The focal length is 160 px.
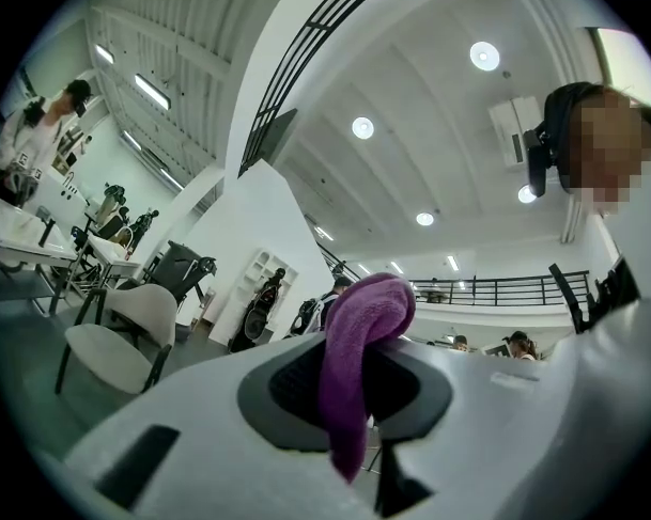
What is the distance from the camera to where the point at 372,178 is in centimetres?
428.7

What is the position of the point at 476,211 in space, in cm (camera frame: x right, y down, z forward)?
(424.1, -133.3, 337.0)

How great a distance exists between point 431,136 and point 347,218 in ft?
12.830

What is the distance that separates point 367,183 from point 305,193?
93.04 inches

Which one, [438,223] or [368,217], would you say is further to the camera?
[368,217]

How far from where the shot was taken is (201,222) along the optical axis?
2.599 m

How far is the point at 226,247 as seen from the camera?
2.785m

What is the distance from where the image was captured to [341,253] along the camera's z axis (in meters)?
6.834

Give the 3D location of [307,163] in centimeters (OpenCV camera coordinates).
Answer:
(-61.7, -311.9, 473.4)

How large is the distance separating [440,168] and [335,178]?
310.7 centimetres

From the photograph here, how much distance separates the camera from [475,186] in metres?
2.879

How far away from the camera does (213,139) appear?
196.7 centimetres

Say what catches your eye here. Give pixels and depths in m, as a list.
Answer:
- cloth (357, 346): 0.077 m

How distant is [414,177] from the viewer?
143.58 inches

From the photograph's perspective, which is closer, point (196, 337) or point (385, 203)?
point (196, 337)

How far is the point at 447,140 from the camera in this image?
247.0 cm

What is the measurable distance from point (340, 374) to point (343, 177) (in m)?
5.344
